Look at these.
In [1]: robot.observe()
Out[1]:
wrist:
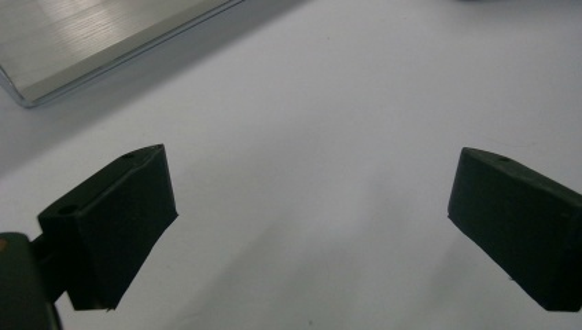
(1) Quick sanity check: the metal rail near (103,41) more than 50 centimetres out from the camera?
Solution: no
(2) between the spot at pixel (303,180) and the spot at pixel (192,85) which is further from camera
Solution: the spot at pixel (192,85)
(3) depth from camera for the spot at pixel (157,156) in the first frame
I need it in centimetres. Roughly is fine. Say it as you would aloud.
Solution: eight centimetres
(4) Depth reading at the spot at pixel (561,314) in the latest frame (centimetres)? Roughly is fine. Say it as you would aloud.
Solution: ten centimetres
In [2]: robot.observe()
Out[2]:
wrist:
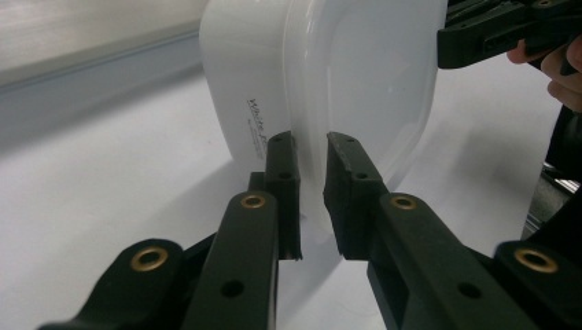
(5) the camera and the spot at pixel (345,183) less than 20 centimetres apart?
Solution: yes
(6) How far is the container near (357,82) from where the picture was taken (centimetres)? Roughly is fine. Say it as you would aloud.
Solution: fourteen centimetres
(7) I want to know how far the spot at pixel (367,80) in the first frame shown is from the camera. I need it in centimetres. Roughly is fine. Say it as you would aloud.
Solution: nineteen centimetres
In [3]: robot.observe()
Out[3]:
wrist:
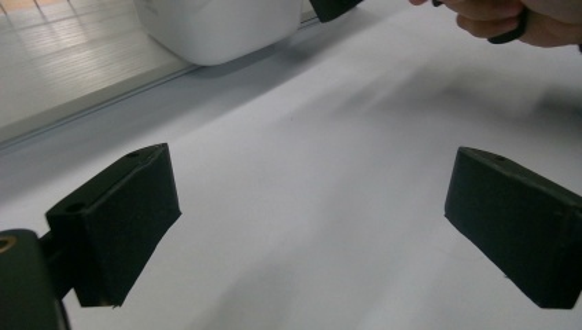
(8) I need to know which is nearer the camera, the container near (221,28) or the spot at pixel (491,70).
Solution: the container near (221,28)
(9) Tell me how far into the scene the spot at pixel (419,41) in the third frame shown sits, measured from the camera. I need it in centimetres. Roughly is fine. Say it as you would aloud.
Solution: thirty-two centimetres
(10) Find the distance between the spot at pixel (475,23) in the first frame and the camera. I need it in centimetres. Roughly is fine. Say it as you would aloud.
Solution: twenty-three centimetres
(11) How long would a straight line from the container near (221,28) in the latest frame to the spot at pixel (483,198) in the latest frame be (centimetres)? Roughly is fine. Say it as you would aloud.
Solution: nineteen centimetres
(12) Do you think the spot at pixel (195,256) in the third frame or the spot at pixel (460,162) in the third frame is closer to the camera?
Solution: the spot at pixel (460,162) in the third frame
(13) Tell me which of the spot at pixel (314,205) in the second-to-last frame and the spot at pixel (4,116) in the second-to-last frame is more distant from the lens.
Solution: the spot at pixel (4,116) in the second-to-last frame
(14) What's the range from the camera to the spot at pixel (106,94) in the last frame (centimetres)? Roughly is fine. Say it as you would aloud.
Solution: twenty centimetres
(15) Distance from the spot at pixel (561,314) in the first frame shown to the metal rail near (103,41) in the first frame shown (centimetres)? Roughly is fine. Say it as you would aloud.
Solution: twenty-eight centimetres
